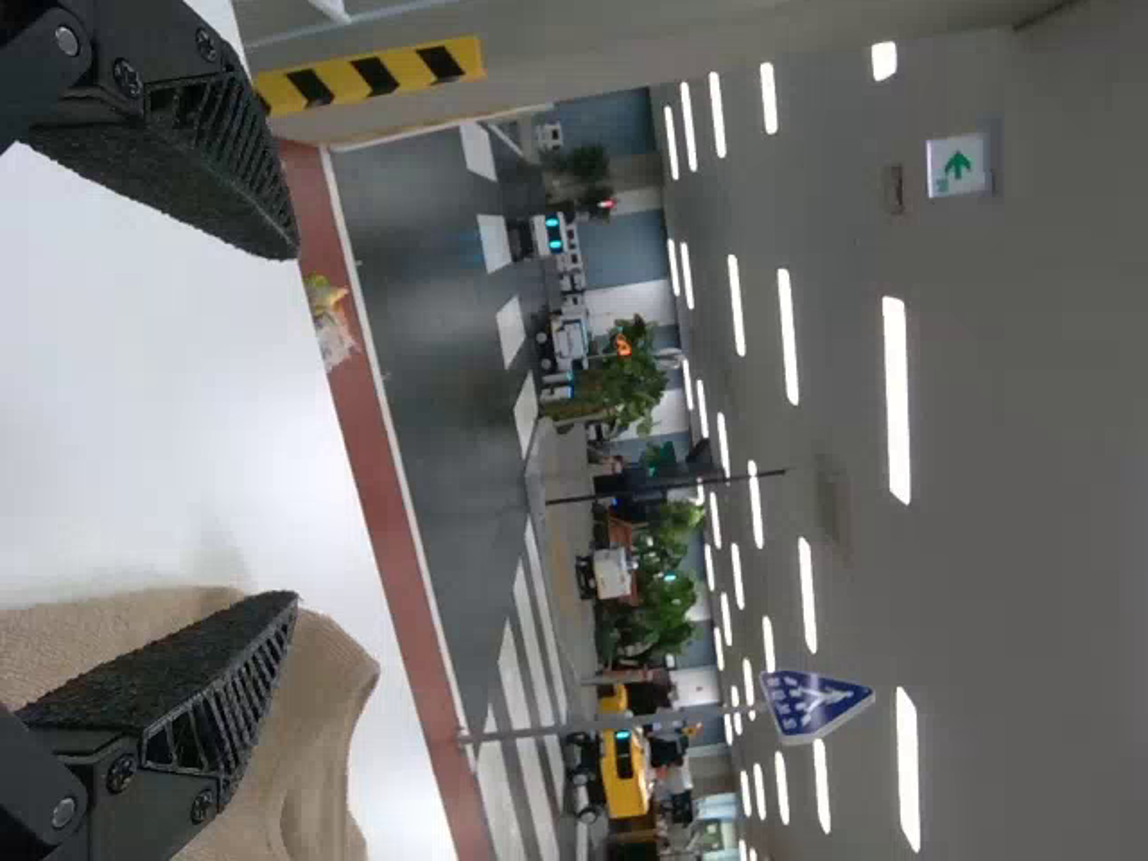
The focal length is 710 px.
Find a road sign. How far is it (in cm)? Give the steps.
Pixel: (811, 704)
Edges: (772, 708), (867, 708)
Apparent size = 867 − 772 = 95 px
Actual size ≈ 43.1 cm
Distance = focal length × actual size ÷ apparent size = 710 × 43.1 ÷ 95 = 322.1 cm
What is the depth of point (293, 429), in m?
0.50
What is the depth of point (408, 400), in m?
3.52
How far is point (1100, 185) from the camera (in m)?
2.28
